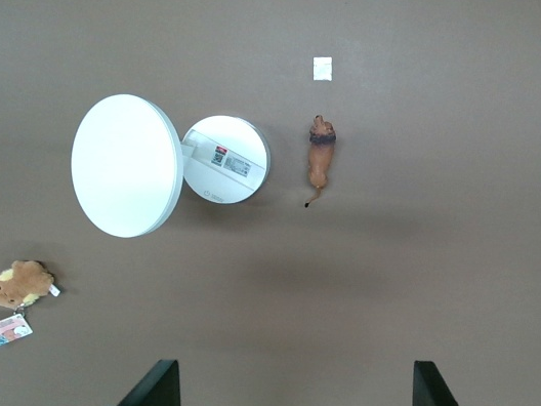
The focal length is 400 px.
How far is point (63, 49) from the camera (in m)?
0.526
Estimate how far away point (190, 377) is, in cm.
63.7
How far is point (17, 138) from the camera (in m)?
0.552
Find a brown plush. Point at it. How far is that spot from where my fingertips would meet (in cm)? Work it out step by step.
Where the fingertips would meet: pixel (297, 369), depth ≈ 16.4 cm
Brown plush: pixel (23, 284), depth ≈ 56.3 cm
Forward = object depth - fingertip depth = 56.3 - 16.4 = 39.9 cm
Right of the fingertips ≈ -41.9 cm
Down from the fingertips ≈ 3.0 cm
Total distance = sqrt(forward^2 + right^2 + down^2) = sqrt(39.9^2 + (-41.9)^2 + 3.0^2) = 57.9 cm
